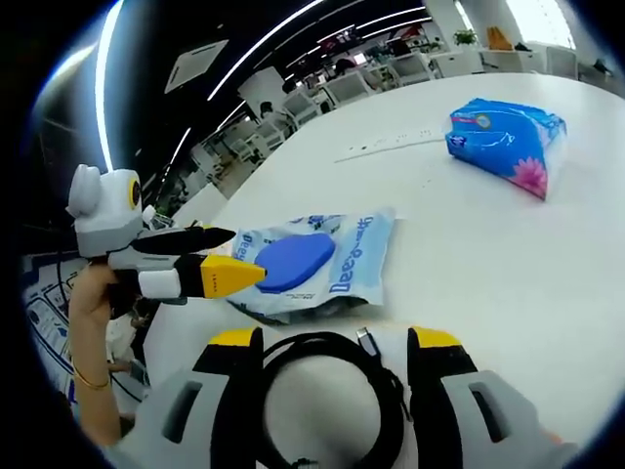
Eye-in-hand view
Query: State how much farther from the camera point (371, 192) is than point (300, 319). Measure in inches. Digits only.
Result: 3.1
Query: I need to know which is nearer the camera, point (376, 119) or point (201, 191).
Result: point (376, 119)
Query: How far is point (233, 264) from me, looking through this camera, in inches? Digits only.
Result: 5.5
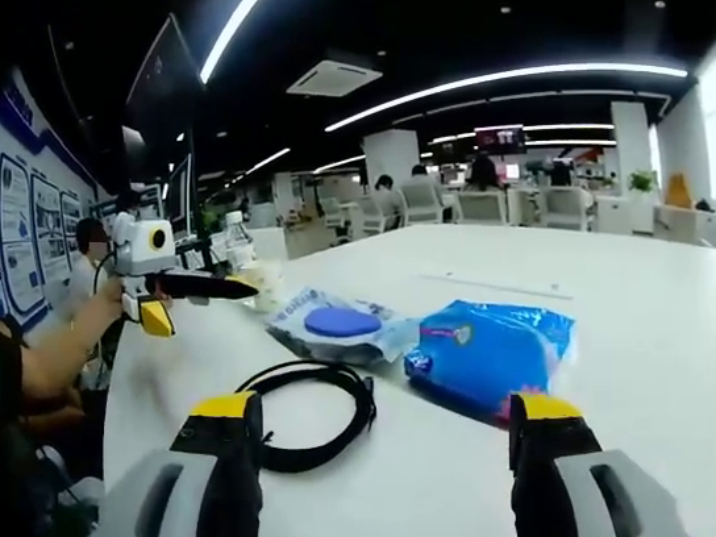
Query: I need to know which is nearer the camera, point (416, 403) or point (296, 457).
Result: point (296, 457)
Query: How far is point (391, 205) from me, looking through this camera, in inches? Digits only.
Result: 138.6
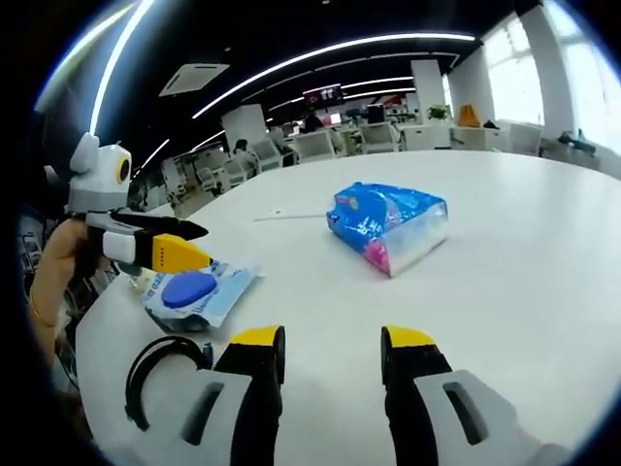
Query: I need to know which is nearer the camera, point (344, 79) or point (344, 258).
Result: point (344, 258)
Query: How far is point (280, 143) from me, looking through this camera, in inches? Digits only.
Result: 116.7
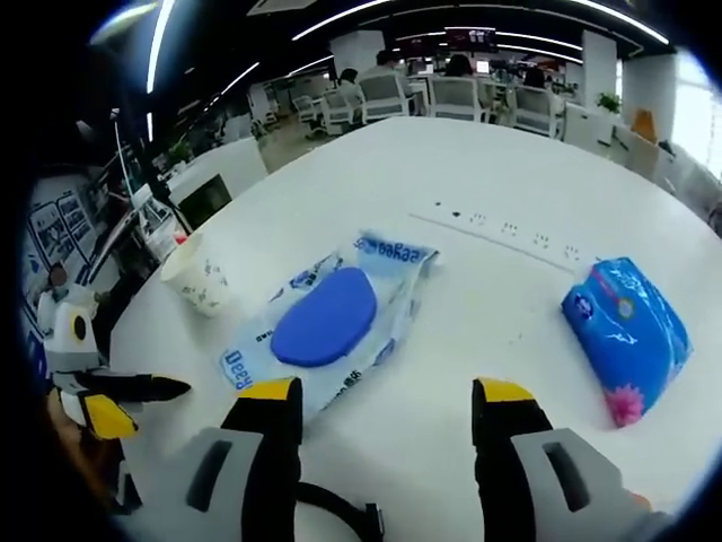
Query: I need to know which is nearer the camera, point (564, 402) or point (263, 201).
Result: point (564, 402)
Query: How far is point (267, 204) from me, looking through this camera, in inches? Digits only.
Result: 16.5
